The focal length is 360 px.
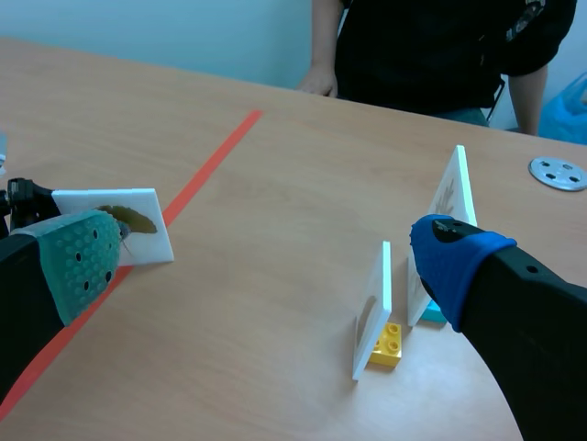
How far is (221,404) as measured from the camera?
295 millimetres

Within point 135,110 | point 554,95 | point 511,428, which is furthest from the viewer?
point 554,95

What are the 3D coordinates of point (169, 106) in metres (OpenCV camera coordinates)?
(-0.230, -0.199, 0.632)

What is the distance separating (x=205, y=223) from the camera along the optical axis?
17.22 inches

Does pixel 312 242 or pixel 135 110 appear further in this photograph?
pixel 135 110

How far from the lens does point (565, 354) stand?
0.209ft

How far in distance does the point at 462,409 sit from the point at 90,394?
0.312 metres

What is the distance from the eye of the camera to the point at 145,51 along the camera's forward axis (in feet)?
3.483

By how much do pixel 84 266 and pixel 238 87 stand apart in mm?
643

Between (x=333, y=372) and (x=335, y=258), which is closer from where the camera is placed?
(x=333, y=372)

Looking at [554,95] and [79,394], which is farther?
[554,95]

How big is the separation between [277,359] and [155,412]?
0.354 ft

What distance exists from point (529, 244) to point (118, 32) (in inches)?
44.63

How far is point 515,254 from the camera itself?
82 millimetres

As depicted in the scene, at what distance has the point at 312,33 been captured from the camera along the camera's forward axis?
0.868m

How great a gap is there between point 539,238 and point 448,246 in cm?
42.2

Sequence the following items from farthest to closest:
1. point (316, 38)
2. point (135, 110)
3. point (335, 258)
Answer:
1. point (316, 38)
2. point (135, 110)
3. point (335, 258)

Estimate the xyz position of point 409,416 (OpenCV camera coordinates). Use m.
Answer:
(0.091, 0.163, 0.292)

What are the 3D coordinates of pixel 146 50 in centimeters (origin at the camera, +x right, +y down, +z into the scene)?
(-45.5, -50.2, 105.8)

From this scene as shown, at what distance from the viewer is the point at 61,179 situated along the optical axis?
0.488 metres

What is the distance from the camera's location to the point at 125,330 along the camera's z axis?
338 millimetres

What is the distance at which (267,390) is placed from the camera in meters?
0.304

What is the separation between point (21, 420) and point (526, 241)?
53.6cm
